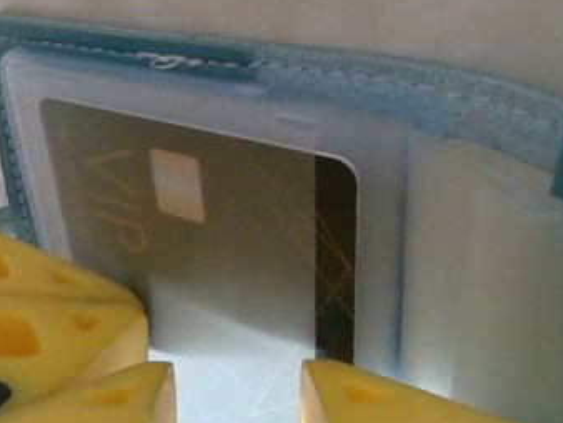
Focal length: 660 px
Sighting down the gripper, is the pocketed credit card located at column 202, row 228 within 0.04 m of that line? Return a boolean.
true
